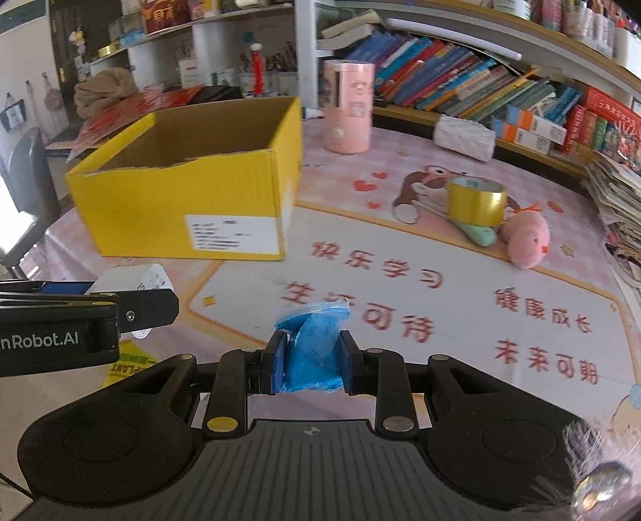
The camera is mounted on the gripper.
(1) distance from camera to the blue plastic packet at 313,348?
Solution: 11.6 cm.
(2) distance from camera to the pink plush toy at 526,238?
Solution: 26.8 cm.
(3) distance from camera to the white pouch at 465,136?
Solution: 47.7 cm.
(4) distance from camera to the gold tape roll at 477,200?
Solution: 30.2 cm.
(5) distance from camera to the pink canister at 348,106?
Solution: 43.3 cm.
